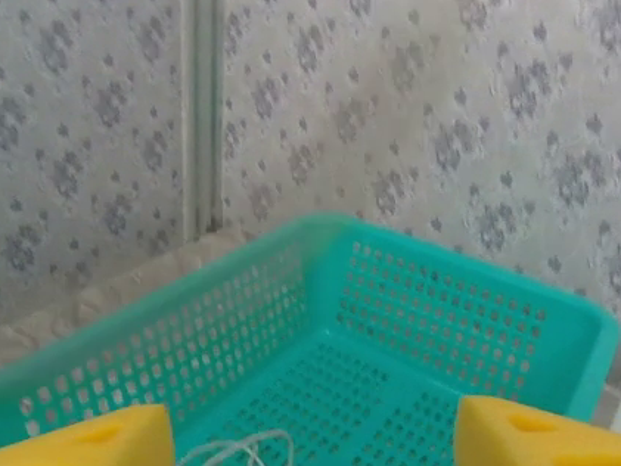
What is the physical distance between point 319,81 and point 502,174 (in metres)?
0.215

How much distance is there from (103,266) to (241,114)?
0.790 ft

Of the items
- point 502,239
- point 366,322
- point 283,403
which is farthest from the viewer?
point 502,239

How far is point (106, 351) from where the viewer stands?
0.346 m

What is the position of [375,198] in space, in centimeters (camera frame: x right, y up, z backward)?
(6.9, 3.7, -61.1)

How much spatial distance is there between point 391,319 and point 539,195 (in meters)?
0.171

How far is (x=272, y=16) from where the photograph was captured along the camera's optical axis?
24.23 inches

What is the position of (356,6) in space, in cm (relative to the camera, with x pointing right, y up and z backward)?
(4.4, 22.1, -55.3)

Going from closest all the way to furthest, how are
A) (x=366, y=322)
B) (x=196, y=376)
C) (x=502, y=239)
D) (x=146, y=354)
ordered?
1. (x=146, y=354)
2. (x=196, y=376)
3. (x=366, y=322)
4. (x=502, y=239)

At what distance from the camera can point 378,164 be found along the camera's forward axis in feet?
1.953

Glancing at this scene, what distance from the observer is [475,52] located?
50.0 centimetres

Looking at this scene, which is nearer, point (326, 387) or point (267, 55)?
point (326, 387)

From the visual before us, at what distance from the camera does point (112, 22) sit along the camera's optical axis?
0.576 meters

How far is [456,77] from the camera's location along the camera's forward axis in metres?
0.517

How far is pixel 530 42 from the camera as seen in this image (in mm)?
470

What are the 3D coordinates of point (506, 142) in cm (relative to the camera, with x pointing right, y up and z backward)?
(17.4, 8.1, -50.9)

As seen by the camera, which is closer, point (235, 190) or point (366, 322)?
point (366, 322)

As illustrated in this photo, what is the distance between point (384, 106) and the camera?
1.871 ft

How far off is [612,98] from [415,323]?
0.781 feet

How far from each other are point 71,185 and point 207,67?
0.207 meters

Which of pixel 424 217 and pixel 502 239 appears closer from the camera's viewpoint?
pixel 502 239

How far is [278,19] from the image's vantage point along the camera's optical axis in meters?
0.613

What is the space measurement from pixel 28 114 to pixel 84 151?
7.4cm
